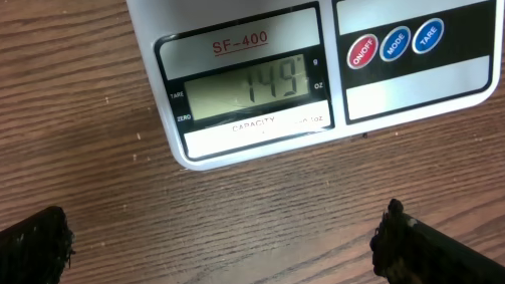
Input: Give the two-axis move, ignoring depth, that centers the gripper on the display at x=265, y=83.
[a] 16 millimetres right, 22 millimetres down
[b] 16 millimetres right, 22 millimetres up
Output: b
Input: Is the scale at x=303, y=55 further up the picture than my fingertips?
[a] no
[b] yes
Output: b
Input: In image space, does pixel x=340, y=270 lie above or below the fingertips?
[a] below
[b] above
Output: a
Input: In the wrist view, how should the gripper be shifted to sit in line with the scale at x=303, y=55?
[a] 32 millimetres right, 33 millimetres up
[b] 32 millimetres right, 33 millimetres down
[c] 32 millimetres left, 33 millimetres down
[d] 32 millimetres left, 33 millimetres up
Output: a
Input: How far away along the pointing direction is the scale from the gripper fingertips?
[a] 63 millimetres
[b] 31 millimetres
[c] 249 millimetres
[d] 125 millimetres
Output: a
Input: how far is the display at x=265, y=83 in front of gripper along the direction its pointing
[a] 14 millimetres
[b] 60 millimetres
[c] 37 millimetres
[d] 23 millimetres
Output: b
